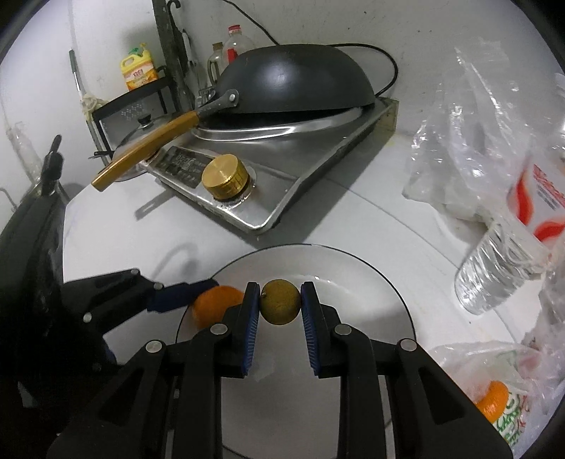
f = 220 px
In a y-up frame laid over the photo, is the y component of the offset vector from the upturned black wok toward the small yellow-green fruit at <281, 302> positive or negative? negative
Would the small yellow-green fruit at <281, 302> take up less of the picture if it were relocated to the upturned black wok's position? yes
